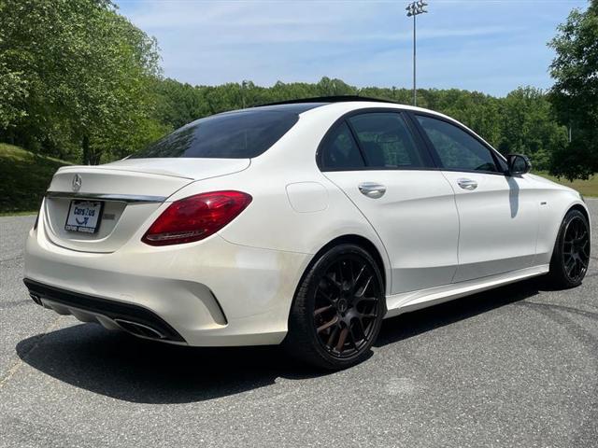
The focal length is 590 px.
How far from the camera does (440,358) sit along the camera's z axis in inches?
142

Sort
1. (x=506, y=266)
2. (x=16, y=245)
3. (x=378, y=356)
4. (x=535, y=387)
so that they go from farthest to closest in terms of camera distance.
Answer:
(x=16, y=245), (x=506, y=266), (x=378, y=356), (x=535, y=387)

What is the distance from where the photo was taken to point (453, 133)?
4.59 metres

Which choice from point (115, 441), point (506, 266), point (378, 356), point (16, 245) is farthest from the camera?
point (16, 245)

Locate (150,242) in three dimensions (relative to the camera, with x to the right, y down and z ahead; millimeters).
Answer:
(-730, 90, 2908)

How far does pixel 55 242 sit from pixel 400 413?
212 centimetres

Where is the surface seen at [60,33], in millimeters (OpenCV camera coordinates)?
(-7706, -6168, 19047)

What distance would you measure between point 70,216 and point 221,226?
40.4 inches

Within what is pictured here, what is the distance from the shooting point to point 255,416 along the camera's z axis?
281cm

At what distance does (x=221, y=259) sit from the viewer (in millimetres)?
2893

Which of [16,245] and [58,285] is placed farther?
[16,245]

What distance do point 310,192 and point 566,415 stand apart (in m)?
1.69

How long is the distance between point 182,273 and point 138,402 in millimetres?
743

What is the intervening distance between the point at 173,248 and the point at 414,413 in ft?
4.61

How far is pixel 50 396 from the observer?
3064 millimetres

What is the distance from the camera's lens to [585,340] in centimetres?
396

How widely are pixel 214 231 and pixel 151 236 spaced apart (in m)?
0.31

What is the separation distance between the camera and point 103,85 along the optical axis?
21953mm

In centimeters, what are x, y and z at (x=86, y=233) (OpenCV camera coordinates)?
(-116, 5, 322)

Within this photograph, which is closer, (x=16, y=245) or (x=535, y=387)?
(x=535, y=387)

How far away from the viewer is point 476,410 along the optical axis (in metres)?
2.86

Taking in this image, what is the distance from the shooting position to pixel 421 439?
2561mm
